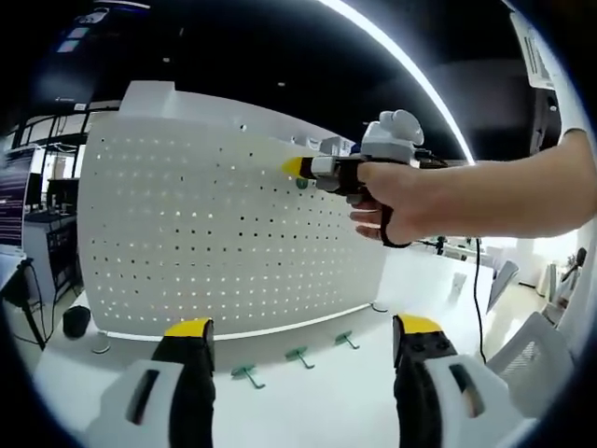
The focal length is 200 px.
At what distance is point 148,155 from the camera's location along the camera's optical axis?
0.681 ft

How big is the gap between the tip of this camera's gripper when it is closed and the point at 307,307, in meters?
0.311

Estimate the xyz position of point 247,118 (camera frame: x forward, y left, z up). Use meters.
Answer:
(2.540, 0.804, 1.639)

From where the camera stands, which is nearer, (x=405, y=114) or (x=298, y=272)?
(x=405, y=114)

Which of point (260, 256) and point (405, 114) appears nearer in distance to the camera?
point (405, 114)

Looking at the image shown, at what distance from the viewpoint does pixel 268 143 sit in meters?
0.306

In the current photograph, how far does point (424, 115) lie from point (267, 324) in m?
3.637

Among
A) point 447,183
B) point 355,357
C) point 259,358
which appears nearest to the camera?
point 447,183

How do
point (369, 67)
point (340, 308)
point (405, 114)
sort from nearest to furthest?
point (405, 114), point (340, 308), point (369, 67)

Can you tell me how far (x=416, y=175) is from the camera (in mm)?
151

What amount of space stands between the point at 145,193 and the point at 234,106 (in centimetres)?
290.3

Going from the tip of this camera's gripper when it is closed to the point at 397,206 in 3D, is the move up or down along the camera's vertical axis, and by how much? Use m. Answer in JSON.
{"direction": "up", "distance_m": 0.071}

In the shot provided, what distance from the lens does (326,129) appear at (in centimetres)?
332.4

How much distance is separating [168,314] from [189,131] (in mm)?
295

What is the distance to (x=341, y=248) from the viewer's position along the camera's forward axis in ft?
1.423

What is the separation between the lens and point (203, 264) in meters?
0.281

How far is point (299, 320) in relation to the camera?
1.325 ft

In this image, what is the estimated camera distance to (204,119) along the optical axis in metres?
2.219

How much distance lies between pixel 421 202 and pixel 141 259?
1.184 feet

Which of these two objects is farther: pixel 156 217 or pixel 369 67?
pixel 369 67

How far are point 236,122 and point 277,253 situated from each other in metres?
2.787

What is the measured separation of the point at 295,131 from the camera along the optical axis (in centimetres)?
297.5

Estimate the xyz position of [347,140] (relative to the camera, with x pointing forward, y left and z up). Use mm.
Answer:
(3190, -813, 1550)

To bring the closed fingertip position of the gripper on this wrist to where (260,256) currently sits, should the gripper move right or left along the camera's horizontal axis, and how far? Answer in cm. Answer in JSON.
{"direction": "left", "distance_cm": 6.8}

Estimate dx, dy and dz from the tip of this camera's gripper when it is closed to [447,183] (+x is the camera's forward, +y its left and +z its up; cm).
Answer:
(0.3, -12.3, 8.7)

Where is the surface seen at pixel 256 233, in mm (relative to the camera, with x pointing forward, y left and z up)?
(323, 74, -10)

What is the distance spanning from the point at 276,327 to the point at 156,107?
2851 millimetres
